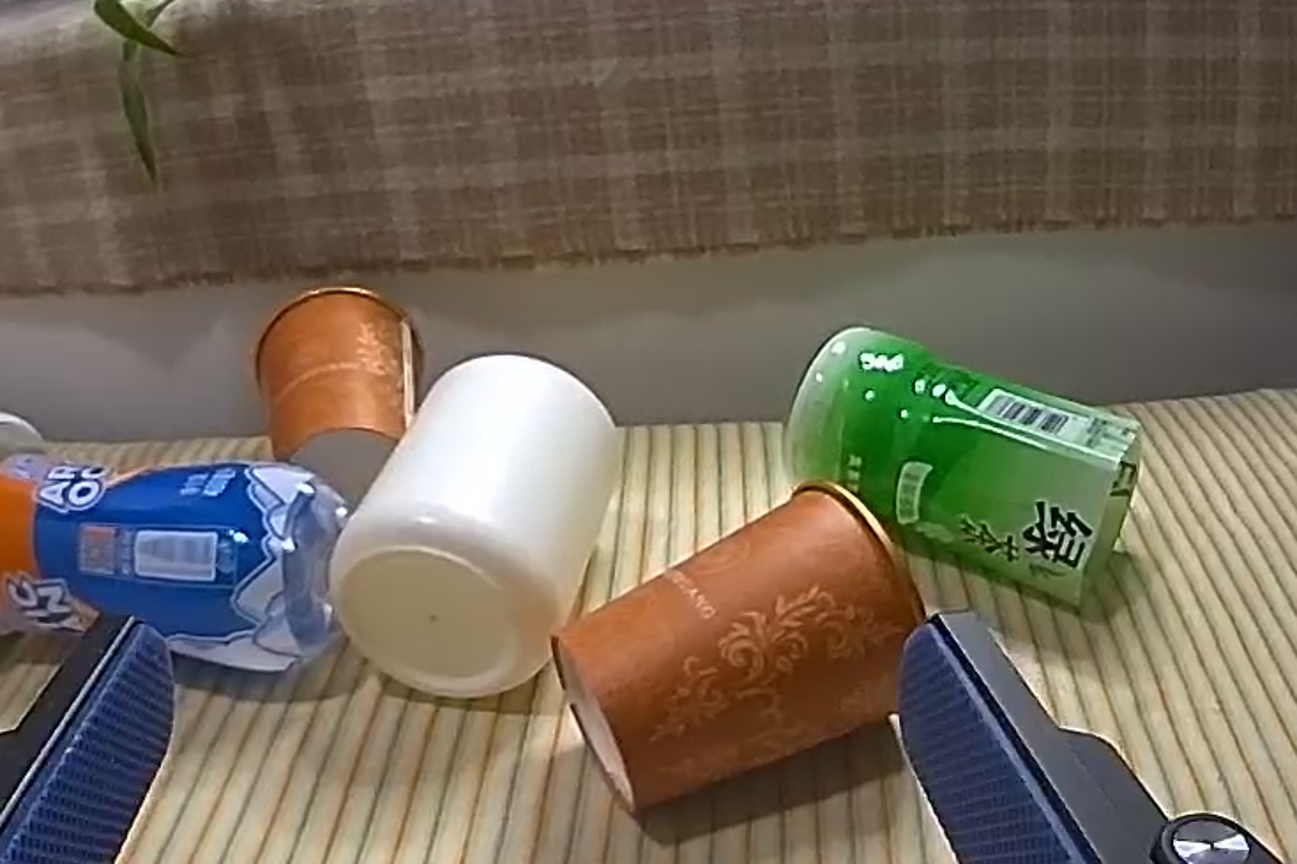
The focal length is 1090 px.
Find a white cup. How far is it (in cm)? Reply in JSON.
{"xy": [479, 546], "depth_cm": 29.6}
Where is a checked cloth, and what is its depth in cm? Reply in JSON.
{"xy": [557, 96], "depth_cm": 44.9}
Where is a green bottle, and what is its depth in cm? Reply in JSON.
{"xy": [967, 462], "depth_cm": 33.2}
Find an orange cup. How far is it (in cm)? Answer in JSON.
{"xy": [743, 661], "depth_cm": 25.7}
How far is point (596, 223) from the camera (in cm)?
47.2
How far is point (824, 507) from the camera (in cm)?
28.2
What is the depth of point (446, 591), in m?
0.301
